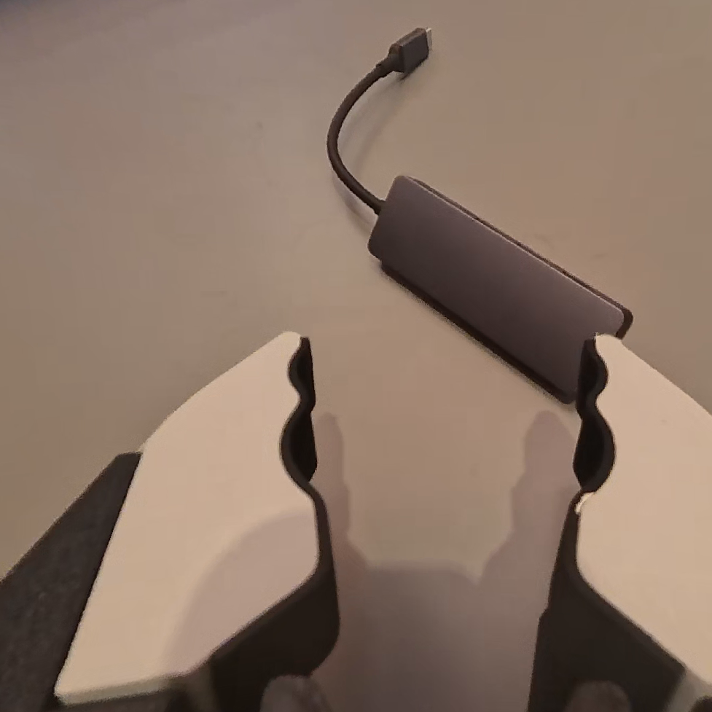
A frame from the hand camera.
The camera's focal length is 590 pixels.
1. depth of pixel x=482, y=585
6.3 in.
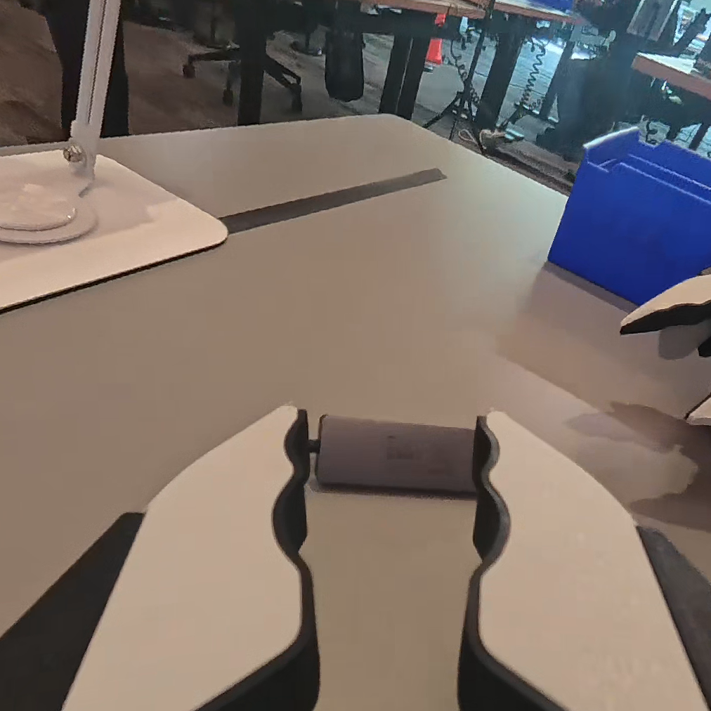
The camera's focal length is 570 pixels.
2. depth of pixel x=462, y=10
110.8 in.
